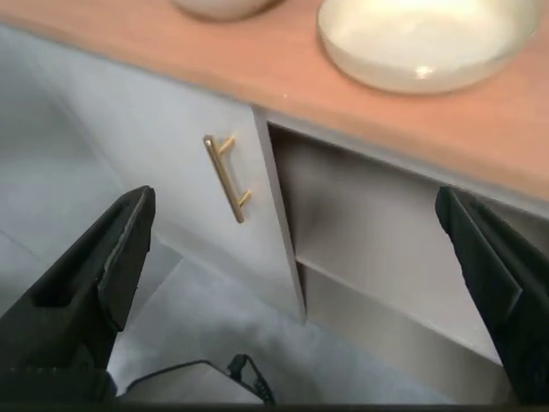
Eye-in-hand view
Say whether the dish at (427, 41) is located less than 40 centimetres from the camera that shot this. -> yes
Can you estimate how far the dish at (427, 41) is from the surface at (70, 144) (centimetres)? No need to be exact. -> Around 59 centimetres, point to point.
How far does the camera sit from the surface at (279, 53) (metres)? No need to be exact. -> Roughly 0.32 metres.
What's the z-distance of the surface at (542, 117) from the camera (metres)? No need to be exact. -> I'd say 0.24 metres.
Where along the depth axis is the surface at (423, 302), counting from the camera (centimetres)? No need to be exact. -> Estimated at 53 centimetres.
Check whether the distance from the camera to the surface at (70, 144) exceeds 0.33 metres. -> yes
